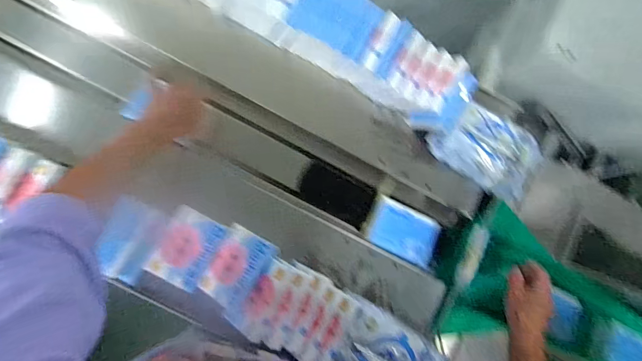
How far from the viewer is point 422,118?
2.108 feet

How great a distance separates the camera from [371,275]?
0.64 metres

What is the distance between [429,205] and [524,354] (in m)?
0.28

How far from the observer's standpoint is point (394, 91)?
64.1 cm

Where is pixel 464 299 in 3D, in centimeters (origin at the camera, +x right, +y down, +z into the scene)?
(26.9, 22.2, 67.2)

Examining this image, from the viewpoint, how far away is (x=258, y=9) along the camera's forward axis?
0.66 m

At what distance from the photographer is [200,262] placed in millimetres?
596

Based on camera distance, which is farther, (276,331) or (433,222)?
(433,222)

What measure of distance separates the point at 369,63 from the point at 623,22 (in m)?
0.72

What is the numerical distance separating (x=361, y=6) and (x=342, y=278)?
0.48 m

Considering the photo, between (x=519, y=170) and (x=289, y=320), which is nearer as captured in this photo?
(x=289, y=320)

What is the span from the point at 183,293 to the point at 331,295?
23.7cm

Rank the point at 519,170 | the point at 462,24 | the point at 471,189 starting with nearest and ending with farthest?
the point at 519,170 → the point at 471,189 → the point at 462,24

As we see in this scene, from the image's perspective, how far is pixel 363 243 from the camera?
2.121 feet

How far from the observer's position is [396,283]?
63.3 cm

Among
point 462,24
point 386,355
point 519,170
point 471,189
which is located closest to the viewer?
point 386,355

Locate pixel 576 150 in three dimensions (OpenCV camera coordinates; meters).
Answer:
(0.668, -0.078, 0.935)

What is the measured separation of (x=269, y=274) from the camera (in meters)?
0.56

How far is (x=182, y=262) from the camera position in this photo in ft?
1.95

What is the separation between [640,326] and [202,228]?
2.605 feet

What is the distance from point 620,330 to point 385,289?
0.45 m

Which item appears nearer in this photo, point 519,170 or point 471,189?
point 519,170

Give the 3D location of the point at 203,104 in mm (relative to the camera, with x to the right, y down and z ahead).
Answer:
(-214, -138, 682)
